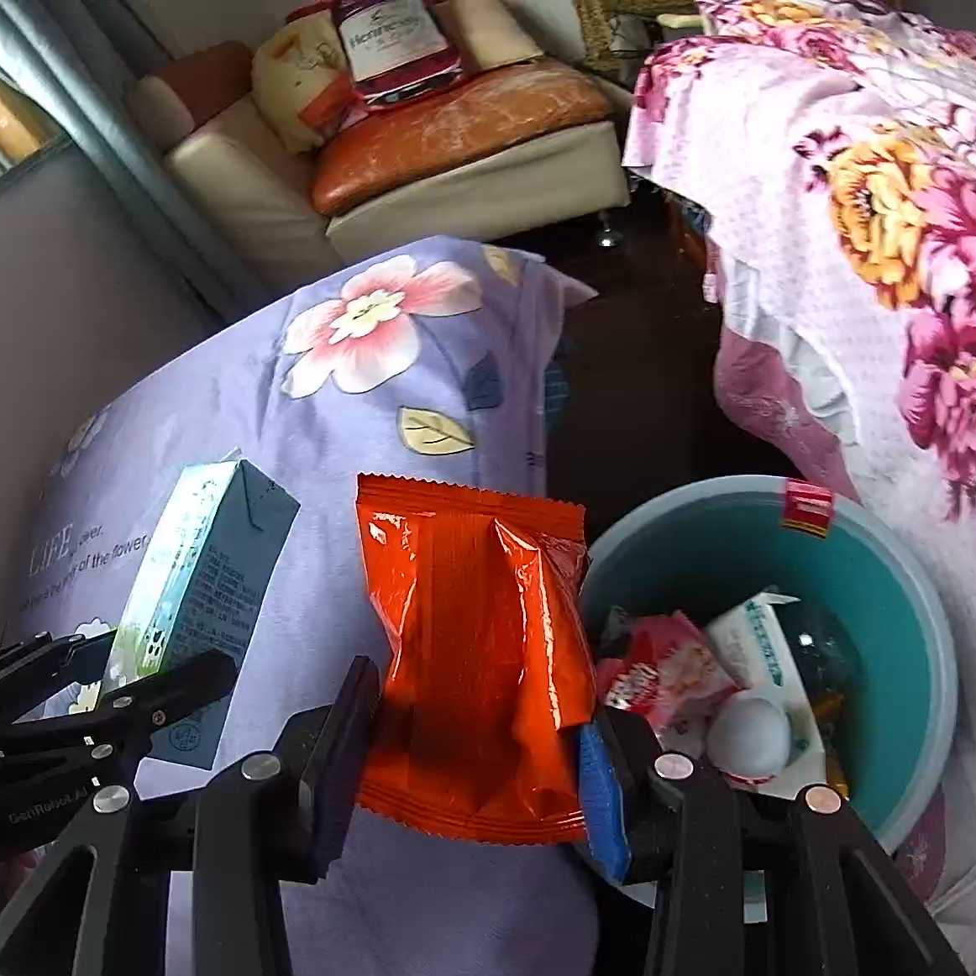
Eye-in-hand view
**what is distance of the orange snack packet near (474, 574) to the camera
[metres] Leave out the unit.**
0.117

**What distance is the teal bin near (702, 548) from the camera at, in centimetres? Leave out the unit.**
28.9

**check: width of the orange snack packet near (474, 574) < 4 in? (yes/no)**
yes

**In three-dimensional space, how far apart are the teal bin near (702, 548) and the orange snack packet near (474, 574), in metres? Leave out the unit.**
0.223

